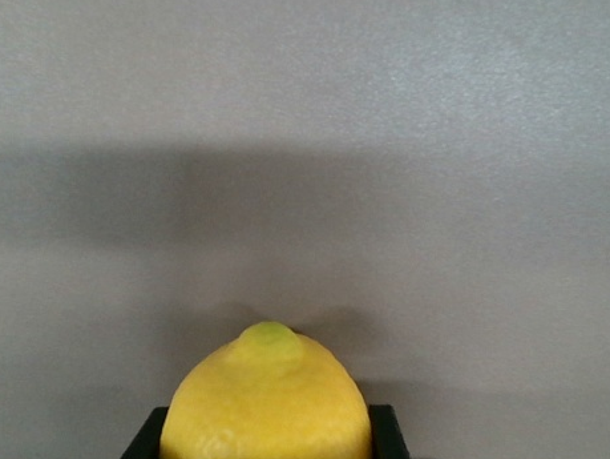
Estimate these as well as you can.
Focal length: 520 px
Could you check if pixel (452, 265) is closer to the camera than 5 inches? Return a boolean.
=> false
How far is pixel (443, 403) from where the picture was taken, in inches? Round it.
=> 7 inches
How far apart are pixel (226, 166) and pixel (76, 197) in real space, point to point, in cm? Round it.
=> 5 centimeters
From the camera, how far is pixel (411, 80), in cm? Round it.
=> 15 centimeters
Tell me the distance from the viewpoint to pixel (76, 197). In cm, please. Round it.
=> 16 centimeters
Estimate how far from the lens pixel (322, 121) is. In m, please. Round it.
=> 0.15 meters
